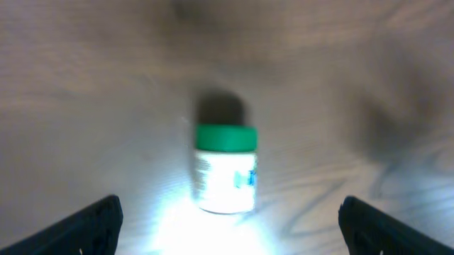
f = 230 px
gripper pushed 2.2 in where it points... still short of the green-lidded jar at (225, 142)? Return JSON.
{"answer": true}
